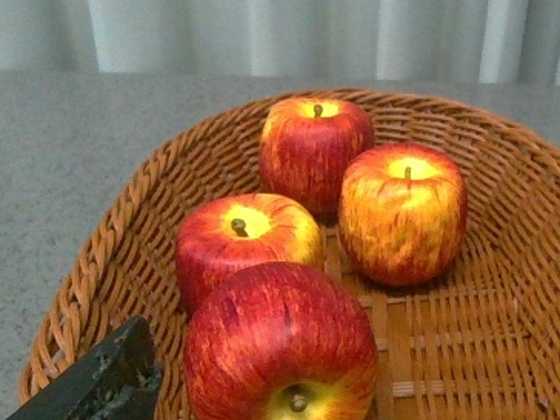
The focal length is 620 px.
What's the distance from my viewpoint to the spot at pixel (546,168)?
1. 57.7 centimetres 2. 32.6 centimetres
2
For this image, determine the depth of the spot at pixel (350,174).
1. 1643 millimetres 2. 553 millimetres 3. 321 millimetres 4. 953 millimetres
3
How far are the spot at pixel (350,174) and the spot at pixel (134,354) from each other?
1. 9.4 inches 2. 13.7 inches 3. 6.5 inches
1
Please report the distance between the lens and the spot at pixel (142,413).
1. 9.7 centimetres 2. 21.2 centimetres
1
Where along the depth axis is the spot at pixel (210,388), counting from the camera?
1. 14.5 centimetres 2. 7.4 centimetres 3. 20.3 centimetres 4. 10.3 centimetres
3
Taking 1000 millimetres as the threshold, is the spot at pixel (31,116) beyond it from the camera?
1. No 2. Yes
1
